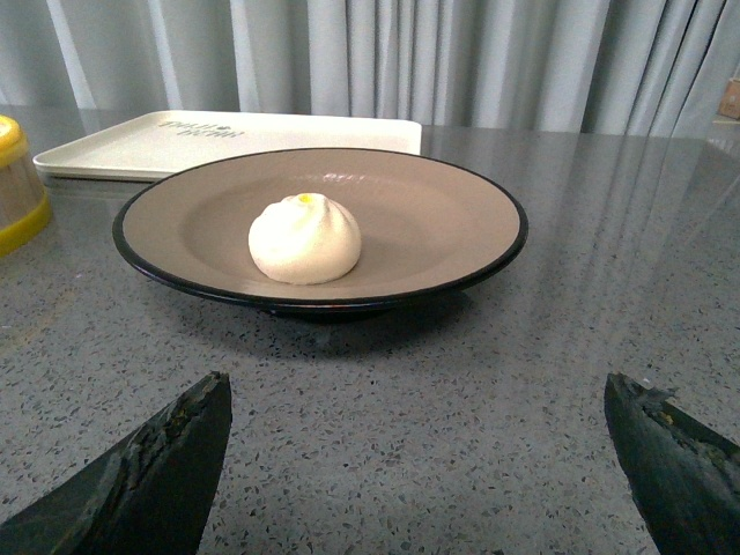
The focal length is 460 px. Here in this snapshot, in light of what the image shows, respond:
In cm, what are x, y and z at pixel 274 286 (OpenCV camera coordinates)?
(-4.1, 0.1, 19.6)

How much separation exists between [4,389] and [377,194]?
23.7 cm

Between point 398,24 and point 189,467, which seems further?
point 398,24

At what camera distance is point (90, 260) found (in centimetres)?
30.3

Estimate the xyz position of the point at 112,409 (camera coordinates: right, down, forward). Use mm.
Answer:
(-107, 53, 189)

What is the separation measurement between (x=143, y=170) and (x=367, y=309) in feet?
1.163

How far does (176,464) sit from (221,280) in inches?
4.88

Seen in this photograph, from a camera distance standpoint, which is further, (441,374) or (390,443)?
(441,374)

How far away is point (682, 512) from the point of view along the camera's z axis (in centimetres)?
7.7

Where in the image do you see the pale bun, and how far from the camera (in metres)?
[303, 237], 0.218 metres

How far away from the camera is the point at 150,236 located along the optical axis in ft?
0.745

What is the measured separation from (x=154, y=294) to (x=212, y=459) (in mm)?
203

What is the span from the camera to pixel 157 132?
618 mm

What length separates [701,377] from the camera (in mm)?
213

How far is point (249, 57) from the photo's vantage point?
0.653 m

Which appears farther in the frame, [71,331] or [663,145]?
[663,145]

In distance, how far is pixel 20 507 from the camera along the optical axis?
152mm

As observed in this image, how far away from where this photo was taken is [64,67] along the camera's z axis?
29.09 inches
